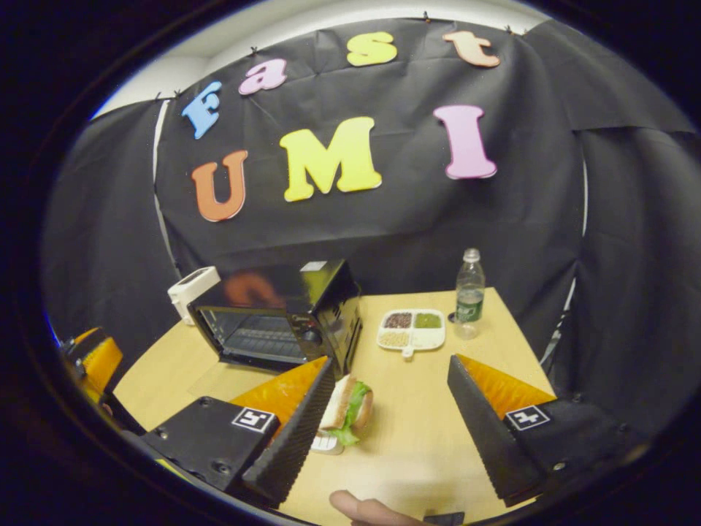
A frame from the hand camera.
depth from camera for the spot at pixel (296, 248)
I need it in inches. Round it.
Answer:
34 inches
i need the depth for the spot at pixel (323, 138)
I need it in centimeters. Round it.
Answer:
70 centimeters
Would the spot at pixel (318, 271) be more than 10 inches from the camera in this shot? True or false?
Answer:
true
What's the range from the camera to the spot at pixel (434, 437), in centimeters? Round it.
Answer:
25 centimeters
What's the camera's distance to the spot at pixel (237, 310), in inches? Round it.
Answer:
16 inches
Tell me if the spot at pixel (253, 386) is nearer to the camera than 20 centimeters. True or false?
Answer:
false
